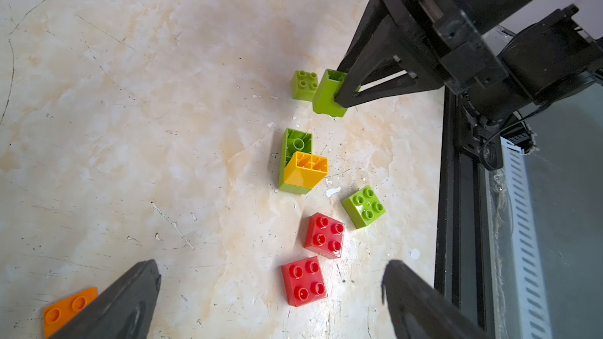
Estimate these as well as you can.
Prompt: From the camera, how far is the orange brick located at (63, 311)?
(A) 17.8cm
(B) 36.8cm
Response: (A) 17.8cm

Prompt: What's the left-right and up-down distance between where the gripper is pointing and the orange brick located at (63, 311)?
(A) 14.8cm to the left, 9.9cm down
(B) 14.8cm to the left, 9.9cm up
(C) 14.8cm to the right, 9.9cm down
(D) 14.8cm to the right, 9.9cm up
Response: (A) 14.8cm to the left, 9.9cm down

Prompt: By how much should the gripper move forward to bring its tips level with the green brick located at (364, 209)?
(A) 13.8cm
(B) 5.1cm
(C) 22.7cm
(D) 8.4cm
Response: (A) 13.8cm

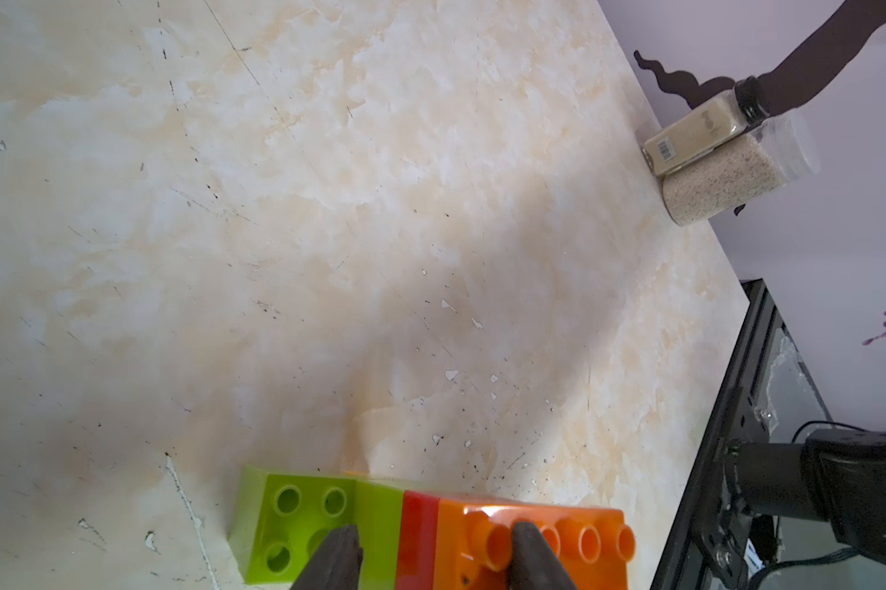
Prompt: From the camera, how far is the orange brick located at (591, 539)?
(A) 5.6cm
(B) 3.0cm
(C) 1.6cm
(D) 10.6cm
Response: (D) 10.6cm

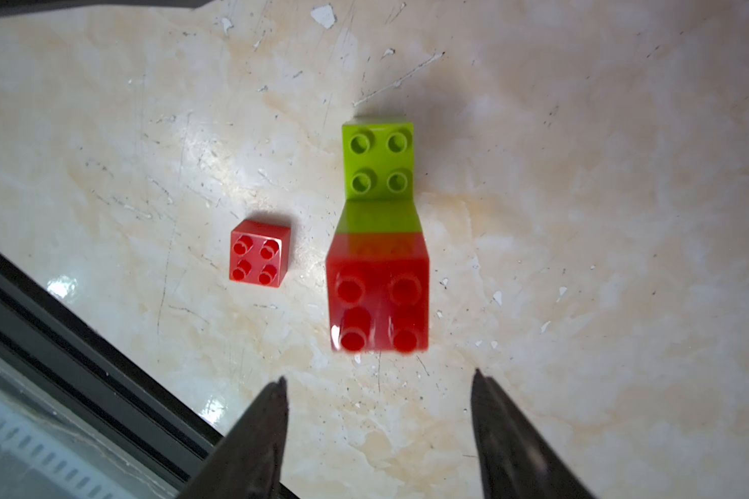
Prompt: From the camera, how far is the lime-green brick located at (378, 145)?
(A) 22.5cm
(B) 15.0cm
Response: (B) 15.0cm

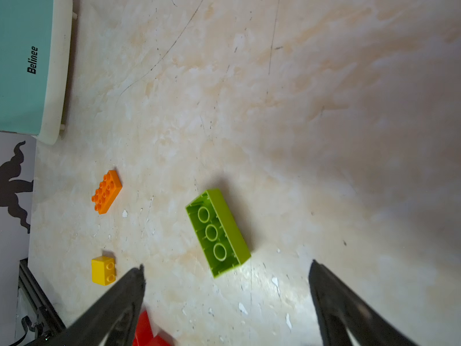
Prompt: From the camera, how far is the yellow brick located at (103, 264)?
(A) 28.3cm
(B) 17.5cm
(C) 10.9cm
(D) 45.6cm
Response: (A) 28.3cm

